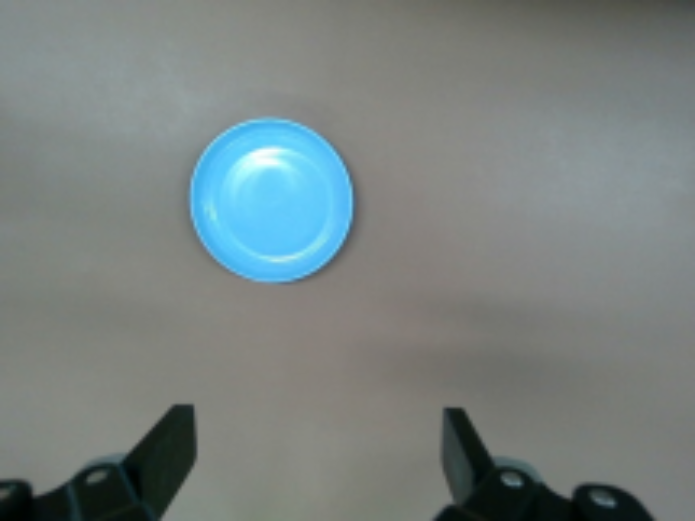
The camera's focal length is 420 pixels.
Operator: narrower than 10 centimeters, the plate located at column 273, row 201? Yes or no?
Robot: no
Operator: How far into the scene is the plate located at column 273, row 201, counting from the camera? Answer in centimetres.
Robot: 53.1
